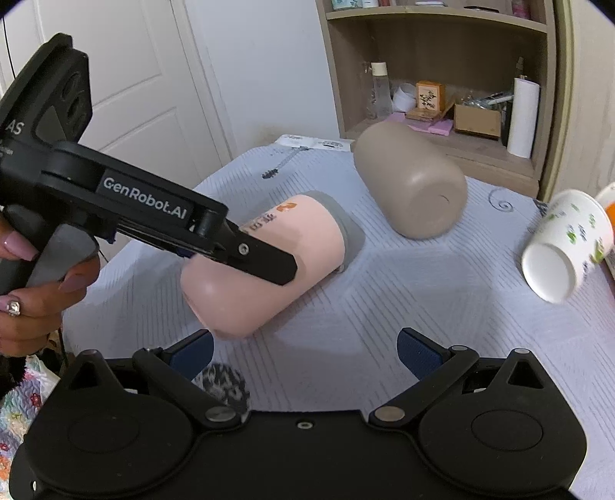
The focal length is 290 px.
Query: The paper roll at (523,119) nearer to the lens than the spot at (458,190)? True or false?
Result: False
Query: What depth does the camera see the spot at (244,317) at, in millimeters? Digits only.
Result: 155
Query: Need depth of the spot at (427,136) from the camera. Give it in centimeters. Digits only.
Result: 58
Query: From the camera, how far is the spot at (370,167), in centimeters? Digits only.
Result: 24
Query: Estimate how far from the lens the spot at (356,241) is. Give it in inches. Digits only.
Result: 10
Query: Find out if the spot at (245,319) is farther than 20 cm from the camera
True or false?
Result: False
